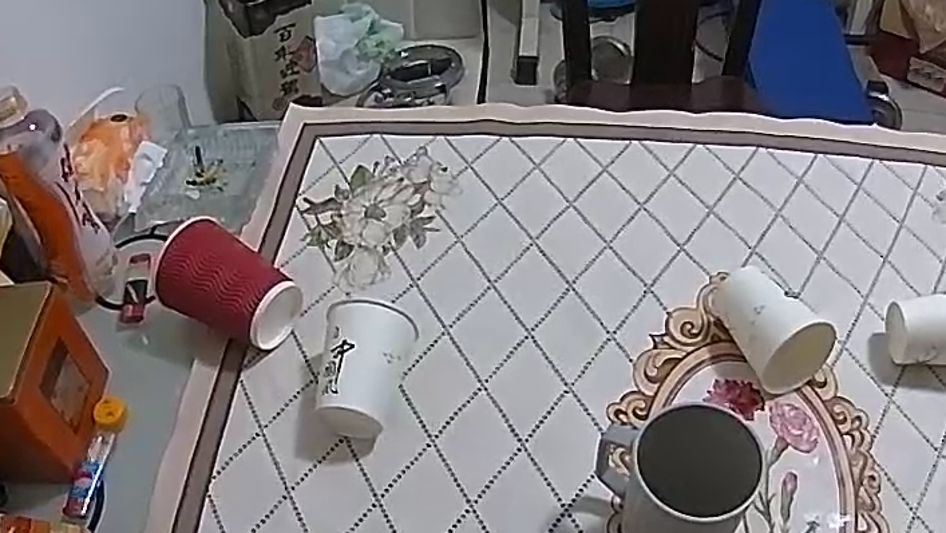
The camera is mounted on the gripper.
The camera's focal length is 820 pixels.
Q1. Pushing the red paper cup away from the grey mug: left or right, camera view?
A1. Left

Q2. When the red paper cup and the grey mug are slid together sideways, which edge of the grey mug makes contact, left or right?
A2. Left

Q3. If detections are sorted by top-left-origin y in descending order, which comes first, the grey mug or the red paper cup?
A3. The grey mug

